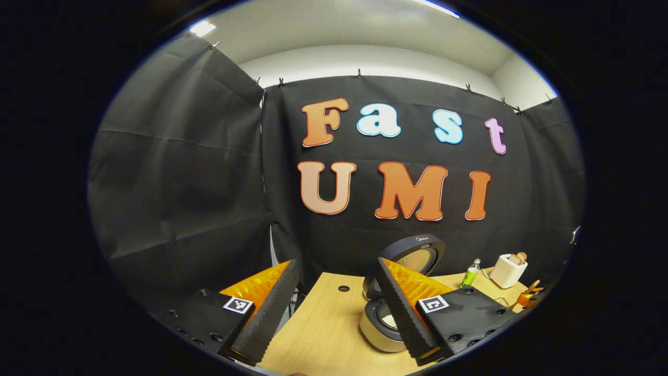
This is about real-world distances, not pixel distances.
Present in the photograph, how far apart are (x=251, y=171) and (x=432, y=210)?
100.3 cm

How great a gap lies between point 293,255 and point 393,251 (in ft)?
2.919

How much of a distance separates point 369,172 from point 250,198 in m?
0.650

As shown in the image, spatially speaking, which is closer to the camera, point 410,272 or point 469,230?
point 410,272

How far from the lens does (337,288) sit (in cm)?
68.2

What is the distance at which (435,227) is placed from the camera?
0.741 metres

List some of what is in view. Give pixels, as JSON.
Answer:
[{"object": "open rice cooker", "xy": [378, 326]}]

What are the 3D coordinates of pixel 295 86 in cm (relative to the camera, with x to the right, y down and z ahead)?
(-26.0, -78.6, 89.6)

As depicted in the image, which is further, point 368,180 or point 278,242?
point 278,242

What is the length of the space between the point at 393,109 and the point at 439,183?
1.658ft

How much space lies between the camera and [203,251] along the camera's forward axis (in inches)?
18.22

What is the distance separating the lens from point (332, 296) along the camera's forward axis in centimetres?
60.8

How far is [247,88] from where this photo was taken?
2.407 ft

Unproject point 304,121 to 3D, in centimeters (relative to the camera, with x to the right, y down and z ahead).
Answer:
(-17.5, -45.7, 88.9)

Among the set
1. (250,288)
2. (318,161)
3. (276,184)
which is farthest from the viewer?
(276,184)

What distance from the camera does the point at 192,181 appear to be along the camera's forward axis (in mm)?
459

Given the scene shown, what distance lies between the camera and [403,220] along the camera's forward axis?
2.565 ft

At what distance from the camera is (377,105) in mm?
793
